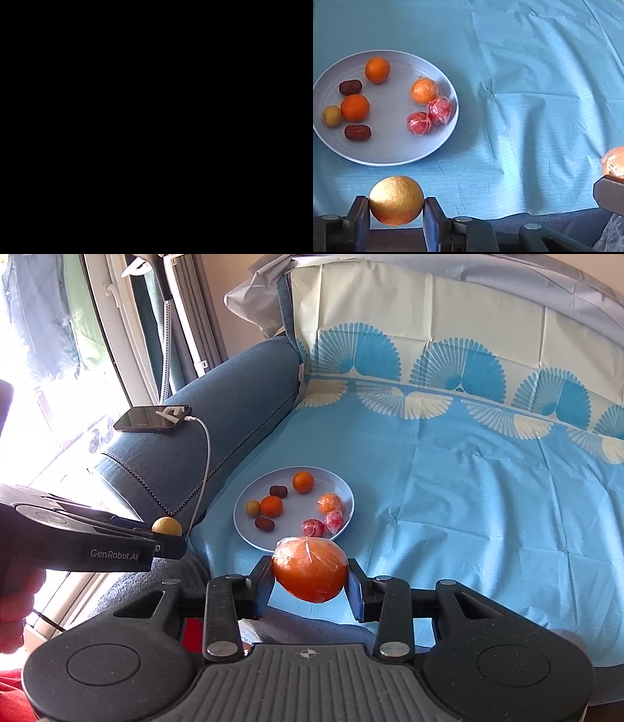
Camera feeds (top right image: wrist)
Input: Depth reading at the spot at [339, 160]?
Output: around 0.366 metres
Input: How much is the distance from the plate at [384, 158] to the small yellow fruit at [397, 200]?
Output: around 0.249 metres
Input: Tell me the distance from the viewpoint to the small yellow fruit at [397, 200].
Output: around 0.143 metres
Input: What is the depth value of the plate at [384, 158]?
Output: around 0.382 metres
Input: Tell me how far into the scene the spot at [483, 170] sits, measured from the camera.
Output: around 0.412 metres
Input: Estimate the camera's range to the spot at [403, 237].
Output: around 0.352 metres
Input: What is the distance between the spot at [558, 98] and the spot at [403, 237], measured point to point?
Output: around 0.332 metres
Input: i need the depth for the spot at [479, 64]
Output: around 0.527 metres
